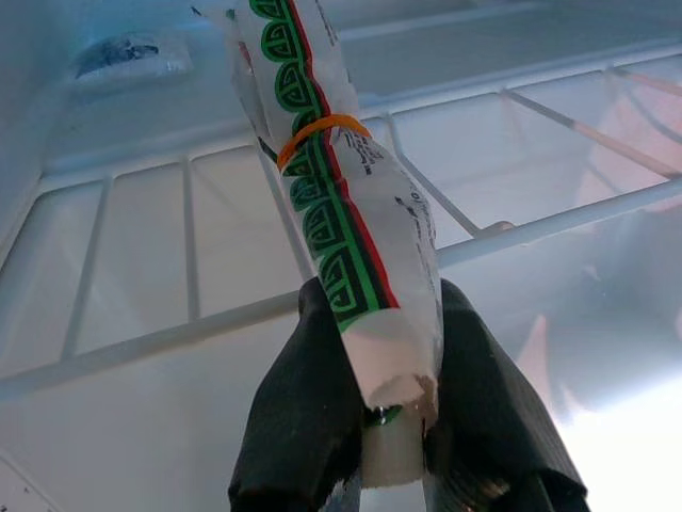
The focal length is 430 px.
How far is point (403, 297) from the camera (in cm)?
6.2
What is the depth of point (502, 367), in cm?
6.3
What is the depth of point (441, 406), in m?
0.06
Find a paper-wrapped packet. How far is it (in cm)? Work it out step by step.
Pixel: (360, 212)
Edges: (307, 246), (428, 207)
Size in pixels = √((428 - 307)² + (246 - 207)²) = 127 px
Real size ≈ 2.1 cm
Depth = focal length · real size / size in pixels = 430 · 2.1 / 127 = 7.1 cm
